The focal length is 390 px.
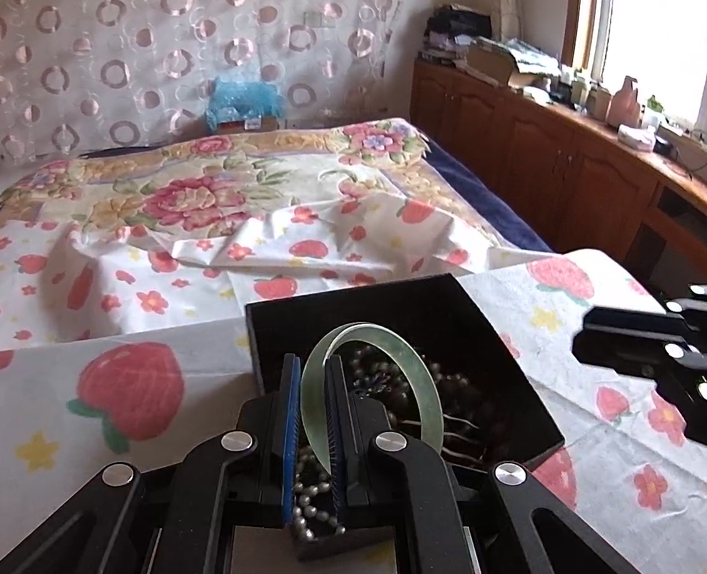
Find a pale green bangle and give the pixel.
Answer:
[414, 377]

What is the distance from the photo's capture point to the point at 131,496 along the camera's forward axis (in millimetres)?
57

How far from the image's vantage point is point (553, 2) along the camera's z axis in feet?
4.416

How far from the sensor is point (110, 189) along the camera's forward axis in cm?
93.2

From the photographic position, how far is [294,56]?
169.1 centimetres

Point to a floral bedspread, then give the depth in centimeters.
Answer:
(201,196), 94.1 centimeters

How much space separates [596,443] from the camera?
0.686 ft

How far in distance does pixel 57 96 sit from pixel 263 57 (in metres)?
1.073

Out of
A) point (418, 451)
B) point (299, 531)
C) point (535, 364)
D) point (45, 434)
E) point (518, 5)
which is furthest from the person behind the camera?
point (518, 5)

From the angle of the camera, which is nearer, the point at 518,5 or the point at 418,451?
the point at 418,451

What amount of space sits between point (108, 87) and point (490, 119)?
1816 mm

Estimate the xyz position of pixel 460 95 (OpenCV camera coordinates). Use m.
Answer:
(0.556, -0.941, 1.699)

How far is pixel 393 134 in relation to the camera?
4.203 feet

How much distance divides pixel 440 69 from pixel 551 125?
2.596 feet

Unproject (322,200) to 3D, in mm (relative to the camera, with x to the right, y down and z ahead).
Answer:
(-77, -221, 964)

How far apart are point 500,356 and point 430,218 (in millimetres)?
581

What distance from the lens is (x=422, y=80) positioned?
1.935 meters

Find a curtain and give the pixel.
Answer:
[189,2]

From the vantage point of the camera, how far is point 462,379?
205 millimetres
